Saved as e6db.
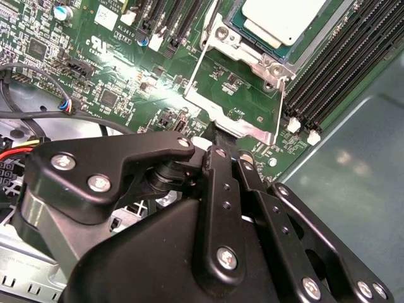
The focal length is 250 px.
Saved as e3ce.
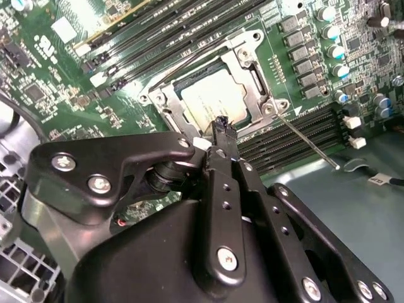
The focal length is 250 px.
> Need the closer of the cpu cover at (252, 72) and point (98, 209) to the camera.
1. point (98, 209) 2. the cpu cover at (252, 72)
1
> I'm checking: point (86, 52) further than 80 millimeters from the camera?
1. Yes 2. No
1
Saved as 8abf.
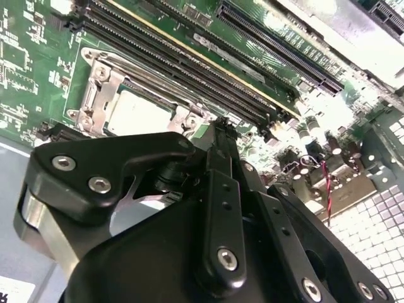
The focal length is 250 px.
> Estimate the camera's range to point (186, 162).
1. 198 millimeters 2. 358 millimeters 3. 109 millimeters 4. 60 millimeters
3
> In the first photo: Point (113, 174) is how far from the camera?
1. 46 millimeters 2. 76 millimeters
2
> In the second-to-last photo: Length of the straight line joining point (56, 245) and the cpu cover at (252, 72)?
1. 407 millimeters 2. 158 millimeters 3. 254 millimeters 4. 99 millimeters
2
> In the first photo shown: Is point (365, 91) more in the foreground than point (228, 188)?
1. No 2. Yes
1
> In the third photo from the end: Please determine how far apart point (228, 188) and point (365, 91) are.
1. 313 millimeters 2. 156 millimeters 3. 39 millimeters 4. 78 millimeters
2
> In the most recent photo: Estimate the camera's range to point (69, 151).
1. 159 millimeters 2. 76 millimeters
2
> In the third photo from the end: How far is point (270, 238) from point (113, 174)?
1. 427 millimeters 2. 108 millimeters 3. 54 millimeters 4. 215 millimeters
3
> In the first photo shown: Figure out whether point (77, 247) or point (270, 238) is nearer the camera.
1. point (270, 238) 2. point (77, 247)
2
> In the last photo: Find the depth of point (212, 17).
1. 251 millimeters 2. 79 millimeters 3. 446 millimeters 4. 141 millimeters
4
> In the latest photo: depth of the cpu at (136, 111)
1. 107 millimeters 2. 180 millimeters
2
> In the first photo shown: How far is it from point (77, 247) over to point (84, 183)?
16 millimeters
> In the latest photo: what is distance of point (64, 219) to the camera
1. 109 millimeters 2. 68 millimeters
2
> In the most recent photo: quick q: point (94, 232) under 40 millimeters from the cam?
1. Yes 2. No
2
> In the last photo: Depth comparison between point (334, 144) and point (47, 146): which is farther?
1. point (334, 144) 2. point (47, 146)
1
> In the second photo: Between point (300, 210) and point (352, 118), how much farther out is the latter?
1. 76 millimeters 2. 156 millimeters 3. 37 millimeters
1
